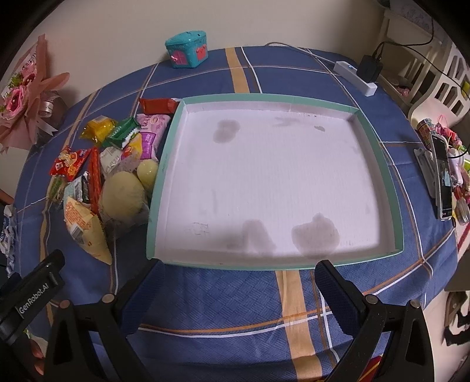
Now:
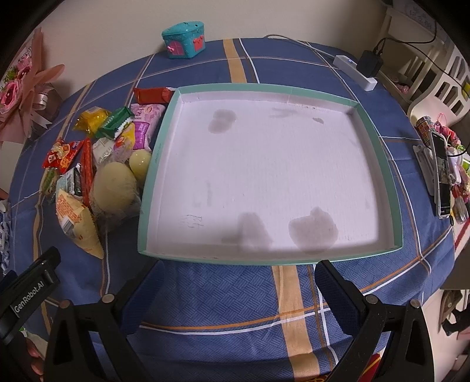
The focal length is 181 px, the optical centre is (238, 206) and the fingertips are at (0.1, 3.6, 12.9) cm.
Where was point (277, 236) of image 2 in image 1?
[280, 243]
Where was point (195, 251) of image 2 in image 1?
[201, 258]
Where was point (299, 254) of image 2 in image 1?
[301, 259]
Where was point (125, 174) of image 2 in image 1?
[133, 183]
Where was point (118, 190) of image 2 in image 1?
[126, 199]
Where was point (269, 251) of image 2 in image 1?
[272, 257]
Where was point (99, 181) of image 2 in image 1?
[108, 190]
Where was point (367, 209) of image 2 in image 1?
[368, 214]
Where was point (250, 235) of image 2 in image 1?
[254, 241]
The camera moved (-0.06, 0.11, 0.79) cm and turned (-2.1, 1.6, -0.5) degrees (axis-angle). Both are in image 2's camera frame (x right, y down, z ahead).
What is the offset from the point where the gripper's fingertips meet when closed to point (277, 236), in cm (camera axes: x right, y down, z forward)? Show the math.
In image 1: (280, 243)
Lens distortion: small
Corrected for the turn = (280, 243) rotated by (2.1, -1.6, 0.5) degrees = (274, 236)
Disparity in x = 274 − 277 = -3 px, too small to triangulate
Estimated depth ≈ 17.9 cm
Right of the camera ≈ 4.0 cm
Down from the camera ≈ 3.1 cm
From the fingertips = (right, down, depth) − fingertips = (4.0, 3.1, 17.9) − (0.1, 3.6, 12.9) = (3.9, -0.5, 5.0) cm
Between the fingers? no
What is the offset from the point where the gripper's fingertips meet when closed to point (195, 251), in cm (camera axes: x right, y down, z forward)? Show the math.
In image 1: (201, 258)
Lens distortion: small
Corrected for the turn = (201, 258) rotated by (2.1, -1.6, 0.5) degrees = (196, 251)
Disparity in x = 196 − 195 = 1 px, too small to triangulate
Estimated depth ≈ 17.5 cm
Right of the camera ≈ -4.3 cm
Down from the camera ≈ 4.5 cm
From the fingertips = (right, down, depth) − fingertips = (-4.3, 4.5, 17.5) − (0.1, 3.6, 12.9) = (-4.4, 0.9, 4.6) cm
Between the fingers? no
